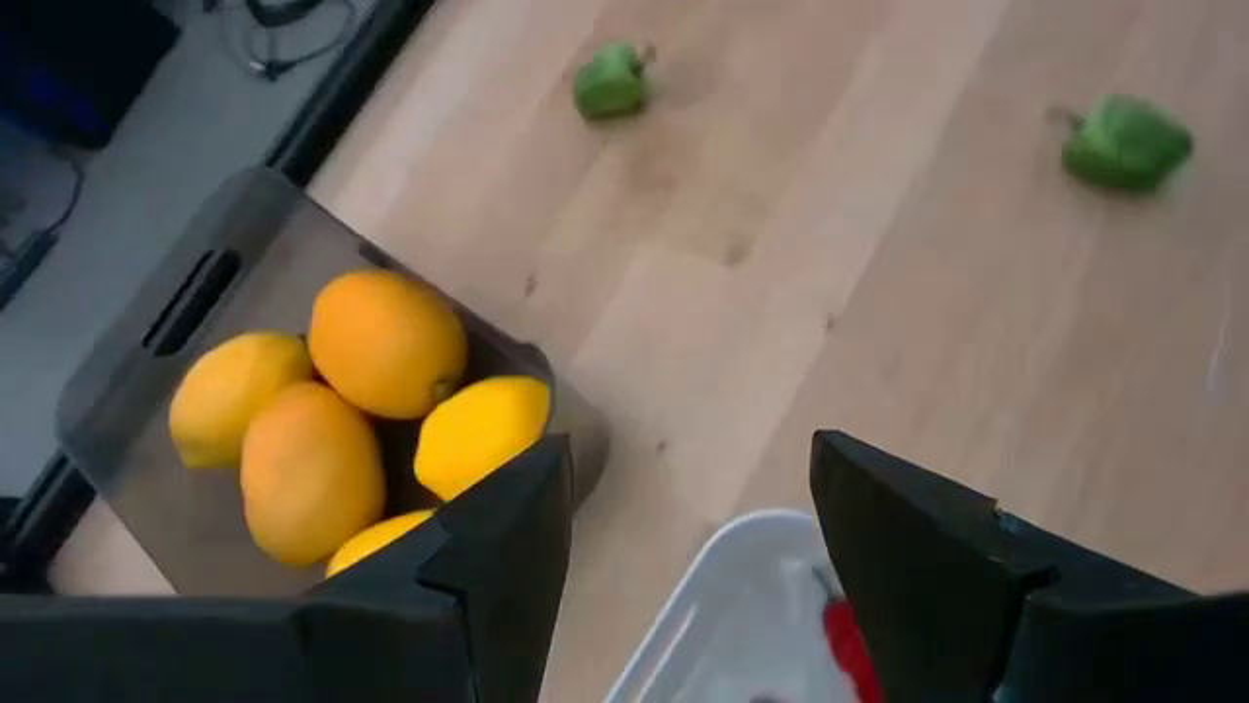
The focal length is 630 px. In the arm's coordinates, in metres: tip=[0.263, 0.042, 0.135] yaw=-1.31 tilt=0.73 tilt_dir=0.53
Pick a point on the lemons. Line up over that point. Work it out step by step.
Lemons: at (371, 399)
Spot straight below the gripper: (724, 511)
Error right in the picture ≈ -0.146 m
Error up in the picture ≈ 0.054 m
Picture right, in the arm's axes = (cos(yaw), sin(yaw)) = (cos(-1.31), sin(-1.31)) = (0.258, -0.966)
Picture up, in the arm's axes = (-sin(yaw), cos(yaw)) = (0.966, 0.258)
Move = error right × picture right + error up × picture up = -0.146 × (0.258, -0.966) + 0.054 × (0.966, 0.258) = (0.014, 0.155) m
Goal = tip + move = (0.263, 0.042) + (0.014, 0.155) = (0.277, 0.197) m
Length of the move = √(0.014² + 0.155²) = 0.156 m
Lined up already (within 0.02 m)? 0.156 ≥ 0.02, so no
